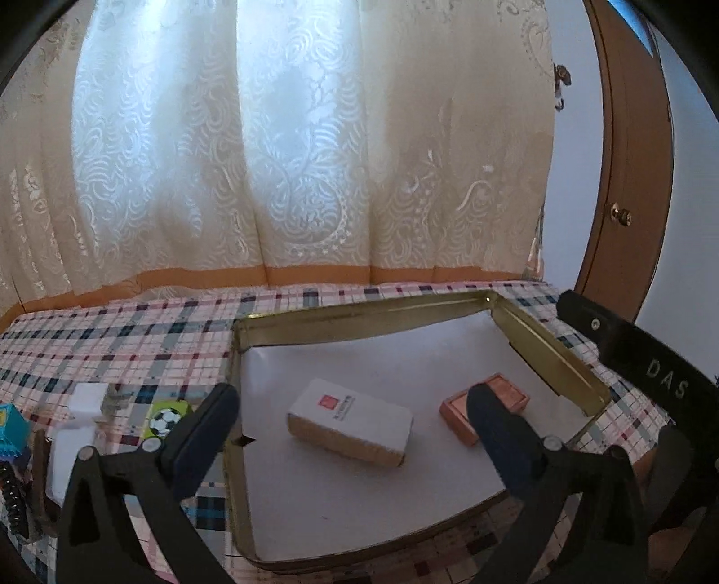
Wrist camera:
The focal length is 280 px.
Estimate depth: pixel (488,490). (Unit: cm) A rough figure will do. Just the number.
14
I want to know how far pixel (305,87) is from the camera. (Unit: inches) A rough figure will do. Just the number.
9
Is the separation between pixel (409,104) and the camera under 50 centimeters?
Yes
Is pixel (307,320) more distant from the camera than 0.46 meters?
No
